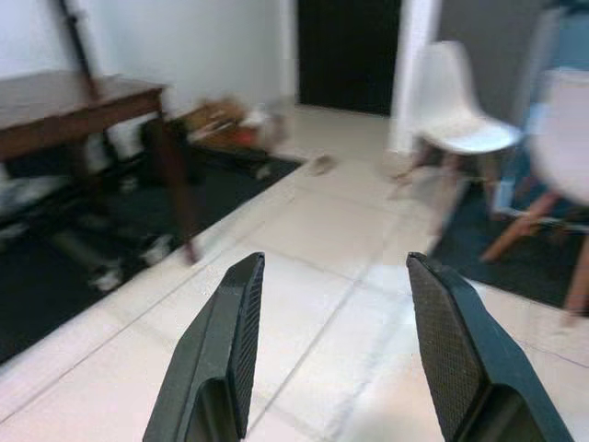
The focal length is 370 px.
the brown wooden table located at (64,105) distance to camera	92 centimetres
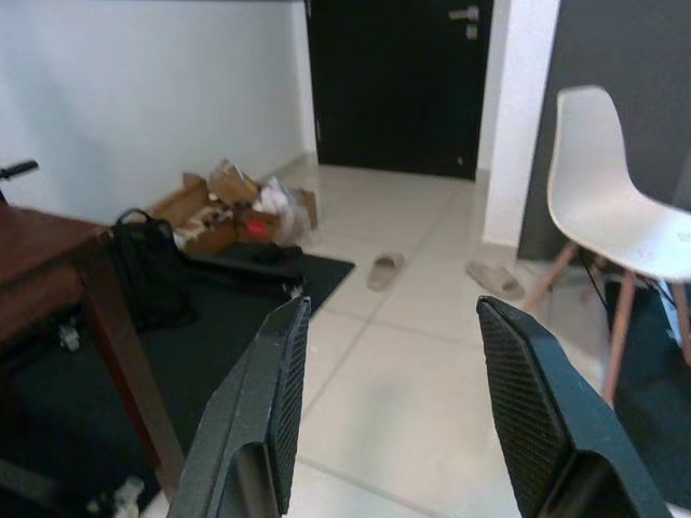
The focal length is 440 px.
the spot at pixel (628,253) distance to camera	97 centimetres
